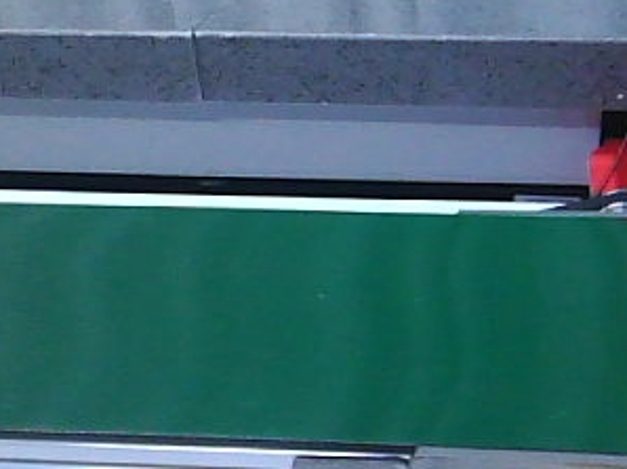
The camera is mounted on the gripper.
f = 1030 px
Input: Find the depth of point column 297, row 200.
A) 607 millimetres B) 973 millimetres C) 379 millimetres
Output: A) 607 millimetres
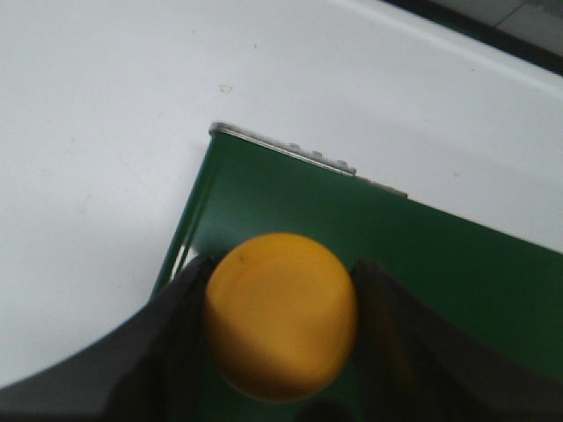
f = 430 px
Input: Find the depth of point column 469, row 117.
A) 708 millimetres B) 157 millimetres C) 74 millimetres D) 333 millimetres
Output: D) 333 millimetres
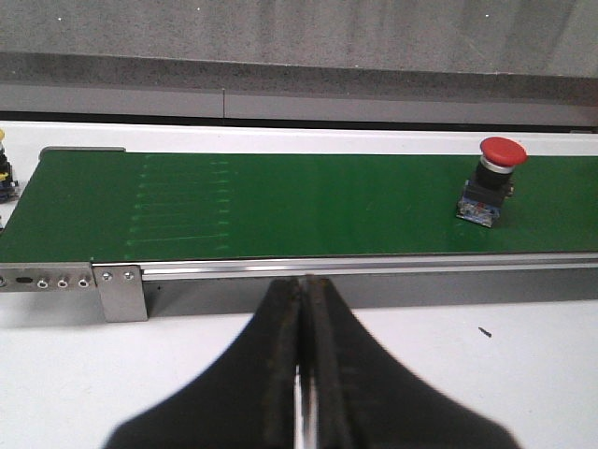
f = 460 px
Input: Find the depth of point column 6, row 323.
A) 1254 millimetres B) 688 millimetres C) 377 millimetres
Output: C) 377 millimetres
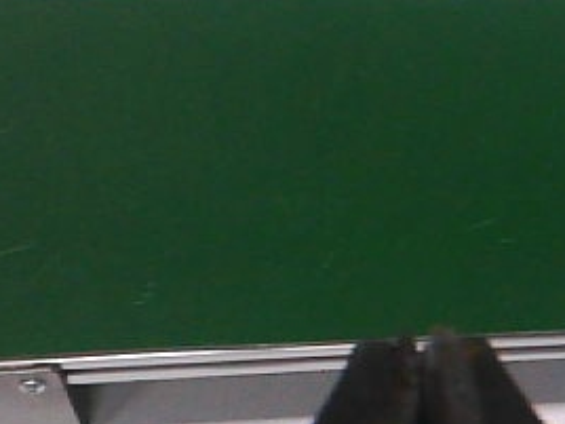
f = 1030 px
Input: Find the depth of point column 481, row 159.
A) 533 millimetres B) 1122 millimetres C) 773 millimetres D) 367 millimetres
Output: D) 367 millimetres
